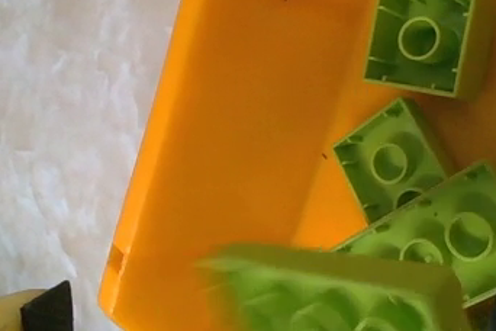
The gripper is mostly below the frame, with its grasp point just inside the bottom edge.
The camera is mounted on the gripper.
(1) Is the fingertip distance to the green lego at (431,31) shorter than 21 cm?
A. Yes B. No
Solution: A. Yes
